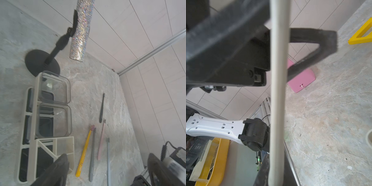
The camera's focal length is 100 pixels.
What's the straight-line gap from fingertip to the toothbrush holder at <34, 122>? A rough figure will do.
8 in
